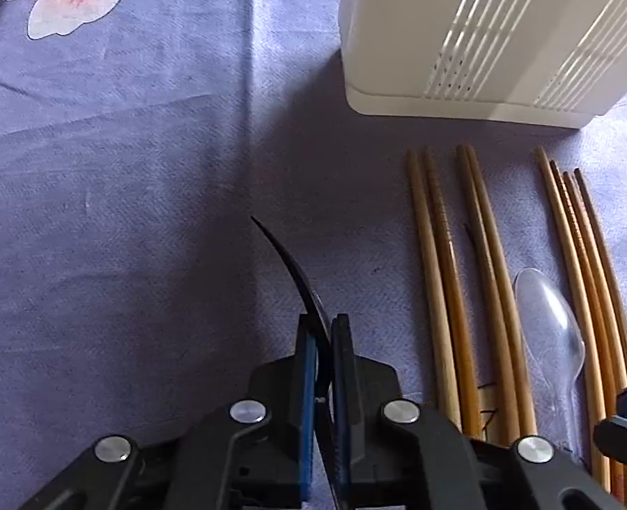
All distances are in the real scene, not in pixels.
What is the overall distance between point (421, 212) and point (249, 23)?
0.432 feet

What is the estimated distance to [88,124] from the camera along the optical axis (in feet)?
0.570

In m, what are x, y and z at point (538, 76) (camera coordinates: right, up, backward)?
(0.093, 0.072, -0.148)

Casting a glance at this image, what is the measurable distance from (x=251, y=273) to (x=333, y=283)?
0.100 ft

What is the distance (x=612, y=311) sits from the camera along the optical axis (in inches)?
6.13

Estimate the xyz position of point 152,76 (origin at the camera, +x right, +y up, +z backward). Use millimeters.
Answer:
(-78, 84, -183)

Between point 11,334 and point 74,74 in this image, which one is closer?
point 11,334

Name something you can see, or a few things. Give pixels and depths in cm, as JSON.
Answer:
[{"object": "purple flowered cloth", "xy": [102, 200], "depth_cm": 16.3}, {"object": "black plastic fork", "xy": [287, 259], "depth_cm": 15.2}]

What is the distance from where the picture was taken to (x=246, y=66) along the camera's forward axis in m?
0.187

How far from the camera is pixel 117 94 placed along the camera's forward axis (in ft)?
0.589

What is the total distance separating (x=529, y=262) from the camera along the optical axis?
0.165 m

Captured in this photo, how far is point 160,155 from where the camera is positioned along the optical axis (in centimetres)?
17.1

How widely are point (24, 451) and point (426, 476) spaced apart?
0.503 ft

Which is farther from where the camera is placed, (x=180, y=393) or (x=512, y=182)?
(x=512, y=182)

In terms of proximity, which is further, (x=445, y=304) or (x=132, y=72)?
(x=132, y=72)

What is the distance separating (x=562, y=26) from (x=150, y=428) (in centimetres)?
20.6

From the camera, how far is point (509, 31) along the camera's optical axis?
0.125 metres

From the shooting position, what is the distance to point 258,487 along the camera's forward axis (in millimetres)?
69
